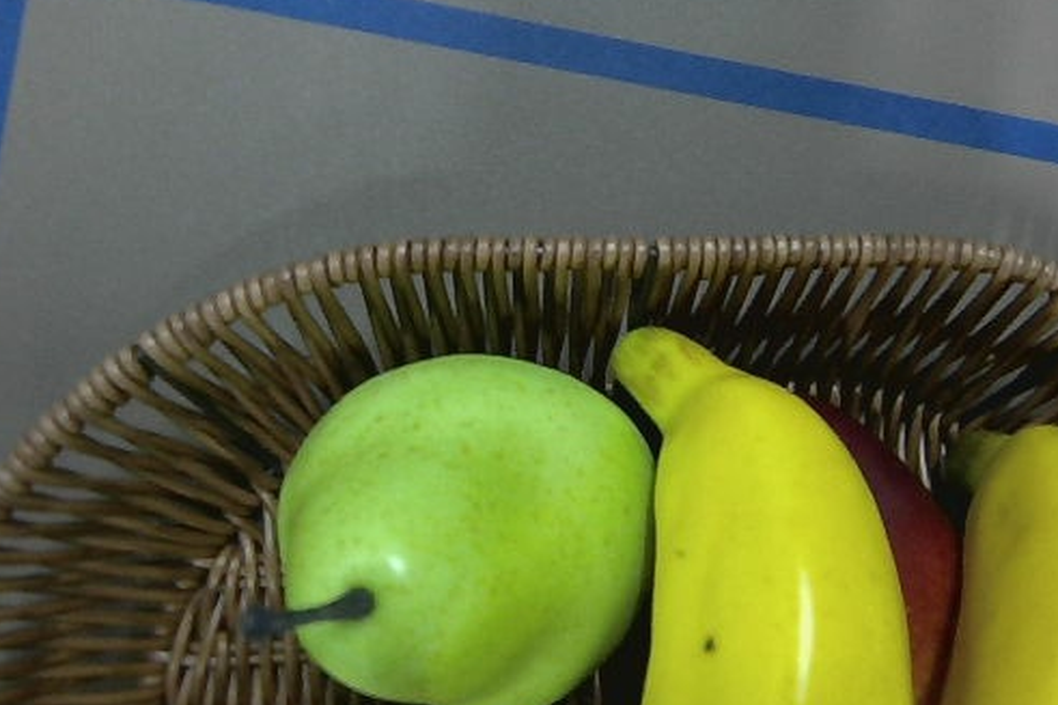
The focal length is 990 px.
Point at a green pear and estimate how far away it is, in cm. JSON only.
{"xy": [464, 503], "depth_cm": 16.9}
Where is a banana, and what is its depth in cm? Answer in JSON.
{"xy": [781, 660], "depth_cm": 14.1}
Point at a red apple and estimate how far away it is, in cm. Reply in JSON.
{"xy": [923, 537], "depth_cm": 17.4}
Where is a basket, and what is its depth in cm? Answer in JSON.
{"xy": [80, 660], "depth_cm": 21.6}
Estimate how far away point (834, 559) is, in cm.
14.8
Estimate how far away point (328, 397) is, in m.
0.226
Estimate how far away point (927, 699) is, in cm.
16.2
